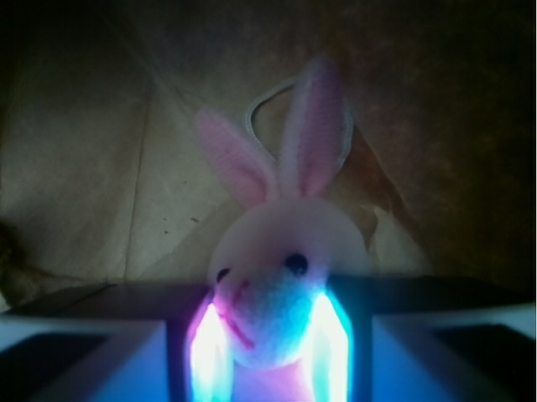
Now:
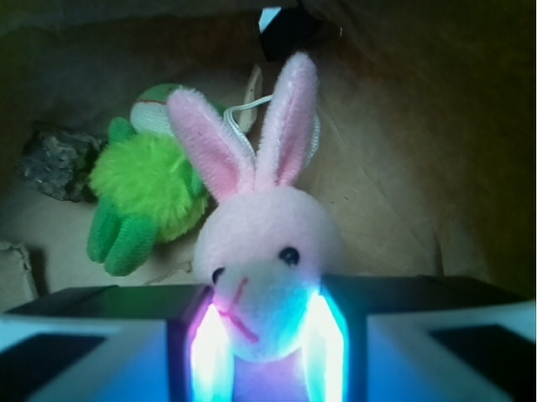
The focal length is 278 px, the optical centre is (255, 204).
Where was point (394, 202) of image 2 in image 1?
[281, 214]
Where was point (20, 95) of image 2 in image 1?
out of view
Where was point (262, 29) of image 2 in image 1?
out of view
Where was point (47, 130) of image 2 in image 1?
moved
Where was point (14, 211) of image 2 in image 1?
out of view
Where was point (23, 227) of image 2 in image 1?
out of view
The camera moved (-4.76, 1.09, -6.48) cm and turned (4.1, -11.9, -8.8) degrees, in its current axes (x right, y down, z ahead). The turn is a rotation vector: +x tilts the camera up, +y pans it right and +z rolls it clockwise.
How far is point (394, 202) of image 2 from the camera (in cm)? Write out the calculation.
Same point in image 1: (281, 214)
Lens distortion: small
With the camera's turn undone = (281, 214) rotated by (-4.1, 11.9, 8.8) degrees = (338, 243)
Shift in x = 338 - 394 = -56 px
Pixels from centre = 338 - 255 = 83 px
Depth = (focal length × move right - pixels from centre × move ahead) / shift = (278 × (-4.76) - 83 × (-6.48)) / (-56) = (-1323.28 - (-537.84)) / (-56) = -785.44 / (-56) = 14.0 cm
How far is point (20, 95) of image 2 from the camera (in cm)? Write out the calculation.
Same point in image 1: out of view, so can't triangulate
Depth ≈ 10.7 cm
